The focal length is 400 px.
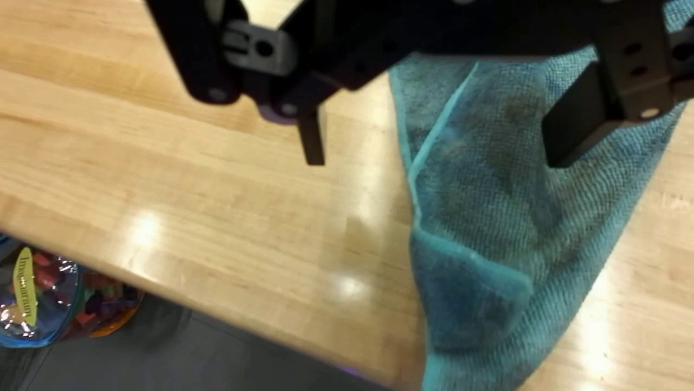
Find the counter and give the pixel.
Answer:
[233, 189]

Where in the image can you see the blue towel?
(488, 206)

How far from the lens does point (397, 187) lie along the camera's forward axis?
7.99 inches
